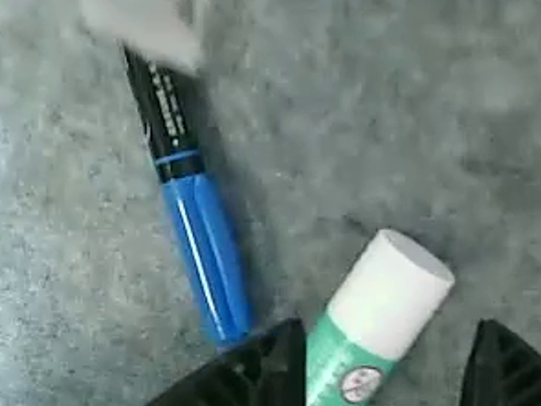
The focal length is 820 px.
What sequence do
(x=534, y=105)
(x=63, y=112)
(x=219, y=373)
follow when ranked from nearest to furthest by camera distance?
(x=219, y=373) < (x=534, y=105) < (x=63, y=112)

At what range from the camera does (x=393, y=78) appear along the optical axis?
0.186m

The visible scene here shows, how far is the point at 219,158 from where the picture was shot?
20.1cm

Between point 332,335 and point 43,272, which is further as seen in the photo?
point 43,272

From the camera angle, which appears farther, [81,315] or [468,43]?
[81,315]

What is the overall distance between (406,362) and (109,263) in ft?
0.258

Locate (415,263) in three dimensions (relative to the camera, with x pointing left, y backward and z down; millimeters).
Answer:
(-31, -172, 13)

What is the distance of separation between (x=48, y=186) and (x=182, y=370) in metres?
0.057

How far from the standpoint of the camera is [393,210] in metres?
0.189

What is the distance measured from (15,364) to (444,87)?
13.2 cm

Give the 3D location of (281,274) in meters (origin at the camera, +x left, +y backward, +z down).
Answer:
(-0.003, -0.199, 0.017)

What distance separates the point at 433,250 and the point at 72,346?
9.7cm

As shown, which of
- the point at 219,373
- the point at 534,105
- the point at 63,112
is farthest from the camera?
the point at 63,112

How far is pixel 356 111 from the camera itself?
18.9cm

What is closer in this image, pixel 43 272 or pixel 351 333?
pixel 351 333

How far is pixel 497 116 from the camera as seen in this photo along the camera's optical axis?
0.179 meters

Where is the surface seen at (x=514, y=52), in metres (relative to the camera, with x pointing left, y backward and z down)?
(-0.053, -0.176, -0.033)

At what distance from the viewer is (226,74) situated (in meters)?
0.198

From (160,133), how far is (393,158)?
54 millimetres

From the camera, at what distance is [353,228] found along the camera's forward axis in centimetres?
19.2

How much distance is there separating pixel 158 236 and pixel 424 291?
7.1cm

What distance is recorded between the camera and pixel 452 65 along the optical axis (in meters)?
0.181

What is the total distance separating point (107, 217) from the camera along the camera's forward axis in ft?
0.697
